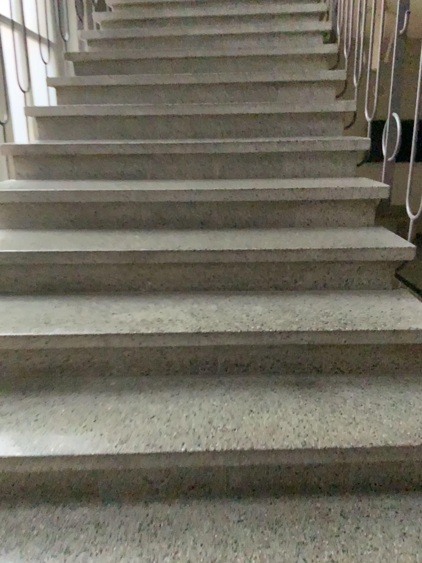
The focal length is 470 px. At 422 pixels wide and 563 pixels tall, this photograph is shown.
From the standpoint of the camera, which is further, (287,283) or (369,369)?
(287,283)

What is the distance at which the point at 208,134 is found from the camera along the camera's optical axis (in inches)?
89.9

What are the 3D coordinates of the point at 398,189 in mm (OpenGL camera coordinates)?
(728, 334, -1814)

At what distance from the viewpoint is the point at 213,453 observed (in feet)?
3.58

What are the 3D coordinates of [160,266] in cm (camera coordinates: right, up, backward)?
(-17, 3, -159)

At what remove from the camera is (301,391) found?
4.25ft

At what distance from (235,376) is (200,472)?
1.04ft

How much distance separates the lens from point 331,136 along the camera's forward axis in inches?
81.9

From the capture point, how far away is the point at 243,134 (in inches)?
89.7

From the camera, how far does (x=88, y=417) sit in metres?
1.19

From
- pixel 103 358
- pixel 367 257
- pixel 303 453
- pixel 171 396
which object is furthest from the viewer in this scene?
pixel 367 257

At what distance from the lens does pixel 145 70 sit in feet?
8.81

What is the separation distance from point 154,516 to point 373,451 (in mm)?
531

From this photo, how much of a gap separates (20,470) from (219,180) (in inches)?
50.3

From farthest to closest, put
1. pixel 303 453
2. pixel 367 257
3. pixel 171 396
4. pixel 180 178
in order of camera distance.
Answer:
pixel 180 178, pixel 367 257, pixel 171 396, pixel 303 453

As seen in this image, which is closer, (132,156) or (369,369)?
(369,369)

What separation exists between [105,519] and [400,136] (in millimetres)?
1619

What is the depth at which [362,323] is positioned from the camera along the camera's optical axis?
134 cm

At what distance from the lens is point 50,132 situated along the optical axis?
2.41m

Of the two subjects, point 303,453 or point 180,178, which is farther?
point 180,178

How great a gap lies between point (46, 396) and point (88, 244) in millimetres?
548

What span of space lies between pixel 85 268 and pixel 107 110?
1098mm

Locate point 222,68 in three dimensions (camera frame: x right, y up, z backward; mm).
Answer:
(68, 1174, -2652)
